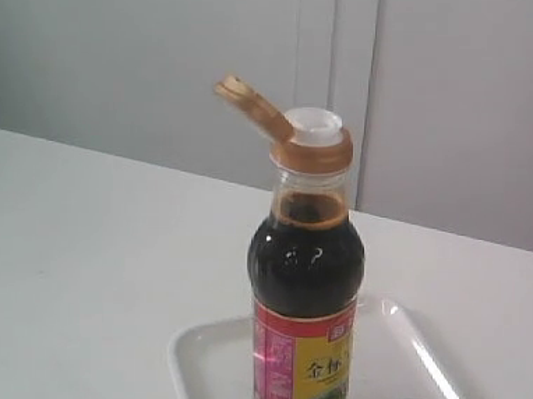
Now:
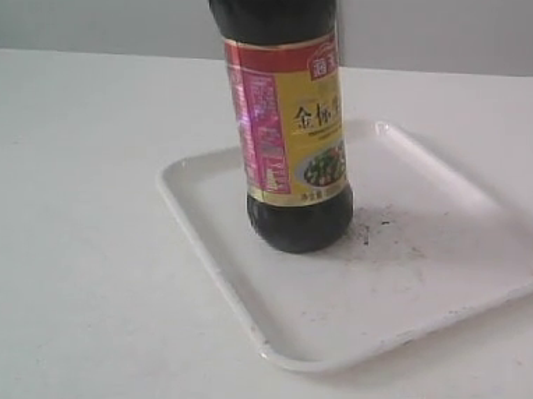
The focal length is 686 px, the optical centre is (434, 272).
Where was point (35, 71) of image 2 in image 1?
[66, 177]
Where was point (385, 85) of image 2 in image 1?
[398, 243]
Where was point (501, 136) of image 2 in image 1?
[499, 329]
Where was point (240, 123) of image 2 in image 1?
[255, 357]
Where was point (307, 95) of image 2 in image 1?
[322, 354]
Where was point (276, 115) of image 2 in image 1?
[290, 366]
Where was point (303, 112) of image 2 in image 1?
[315, 365]
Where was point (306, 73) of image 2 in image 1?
[324, 338]
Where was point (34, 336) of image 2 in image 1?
out of view
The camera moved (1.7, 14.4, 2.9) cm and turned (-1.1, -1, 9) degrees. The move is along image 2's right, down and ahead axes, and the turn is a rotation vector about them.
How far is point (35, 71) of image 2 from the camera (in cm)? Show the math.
Same point in image 1: (66, 177)
Lens distortion: small
With the camera's turn undone = (66, 177) rotated by (1.1, 1, -9) degrees = (69, 222)
Disparity in y = 222 - 71 = 151 px
Pixels from centre = 222 - 272 = -50 px
Depth = (focal length * move down - pixels from centre * move ahead) / disparity = (686 * 14.4 - (-50) * 2.9) / 151 = (9878.4 - (-145)) / 151 = 10023.4 / 151 = 66.4 cm
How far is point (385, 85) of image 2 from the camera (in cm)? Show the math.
Same point in image 1: (398, 243)
Lens distortion: small
With the camera's turn undone = (398, 243) rotated by (1.1, 1, -9) degrees = (405, 235)
Disparity in y = 235 - 85 = 150 px
Pixels from centre = 235 - 272 = -37 px
Depth = (focal length * move down - pixels from centre * move ahead) / disparity = (686 * 14.4 - (-37) * 2.9) / 150 = (9878.4 - (-107.3)) / 150 = 9985.7 / 150 = 66.6 cm
